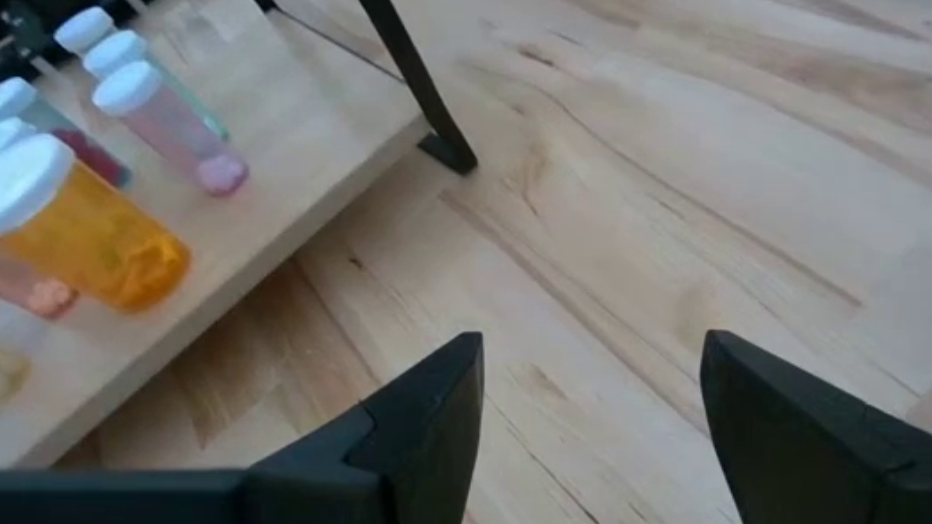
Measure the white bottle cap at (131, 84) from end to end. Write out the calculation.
Actual size ≈ 2.6 cm
Edges: (105, 111), (150, 66)
Size in pixels = √((150 − 105)² + (111 − 66)²) = 64 px
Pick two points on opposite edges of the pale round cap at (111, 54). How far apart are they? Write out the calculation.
Actual size ≈ 2.7 cm
Edges: (84, 69), (141, 39)
Size in pixels = √((141 − 84)² + (69 − 39)²) = 64 px
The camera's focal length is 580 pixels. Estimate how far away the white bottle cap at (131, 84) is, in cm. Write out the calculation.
Distance = focal length × actual size ÷ size in pixels = 580 × 2.6 ÷ 64 = 23.6 cm
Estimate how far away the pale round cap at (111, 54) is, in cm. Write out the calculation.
Distance = focal length × actual size ÷ size in pixels = 580 × 2.7 ÷ 64 = 24.5 cm
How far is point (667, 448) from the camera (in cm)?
19.4
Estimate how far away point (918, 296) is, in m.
0.197
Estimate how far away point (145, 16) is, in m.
0.581
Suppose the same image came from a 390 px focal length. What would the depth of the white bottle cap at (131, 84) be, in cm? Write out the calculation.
Distance = focal length × actual size ÷ size in pixels = 390 × 2.6 ÷ 64 = 15.8 cm
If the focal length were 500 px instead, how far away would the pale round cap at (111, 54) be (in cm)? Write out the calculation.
Distance = focal length × actual size ÷ size in pixels = 500 × 2.7 ÷ 64 = 21.1 cm
